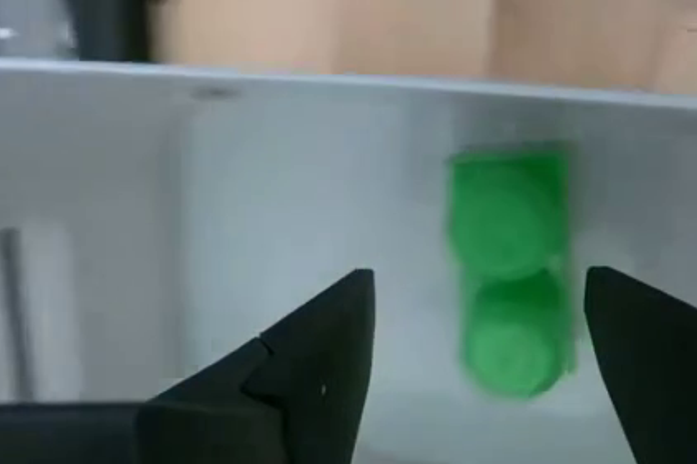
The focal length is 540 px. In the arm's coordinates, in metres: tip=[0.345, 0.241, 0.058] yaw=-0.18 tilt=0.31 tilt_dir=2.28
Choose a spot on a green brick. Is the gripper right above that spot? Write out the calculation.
Green brick: at (509, 294)
Spot straight below the gripper: (488, 261)
Error right in the image ≈ 0.006 m
Error up in the image ≈ -0.008 m
Image right, in the arm's axes = (cos(yaw), sin(yaw)) = (cos(-0.18), sin(-0.18)) = (0.984, -0.179)
Image up, in the arm's axes = (-sin(yaw), cos(yaw)) = (0.179, 0.984)
Move = error right · image right + error up · image up = 0.006 · (0.984, -0.179) + (-0.008) · (0.179, 0.984) = (0.004, -0.009) m
New position = tip + move = (0.345, 0.241) + (0.004, -0.009) = (0.349, 0.232) m
Distance to move = √(0.004² + (-0.009)²) = 0.010 m
Lined up (within 0.02 m)? 0.010 < 0.02, so yes
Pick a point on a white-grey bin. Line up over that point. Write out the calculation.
White-grey bin: at (225, 170)
Spot straight below the gripper: (488, 261)
Error right in the image ≈ -0.093 m
Error up in the image ≈ 0.015 m
Image right, in the arm's axes = (cos(yaw), sin(yaw)) = (cos(-0.18), sin(-0.18)) = (0.984, -0.179)
Image up, in the arm's axes = (-sin(yaw), cos(yaw)) = (0.179, 0.984)
Move = error right · image right + error up · image up = -0.093 · (0.984, -0.179) + 0.015 · (0.179, 0.984) = (-0.089, 0.031) m
New position = tip + move = (0.345, 0.241) + (-0.089, 0.031) = (0.256, 0.272) m
Distance to move = √((-0.089)² + 0.031²) = 0.094 m
Already lined up (within 0.02 m)? 0.094 ≥ 0.02, so no
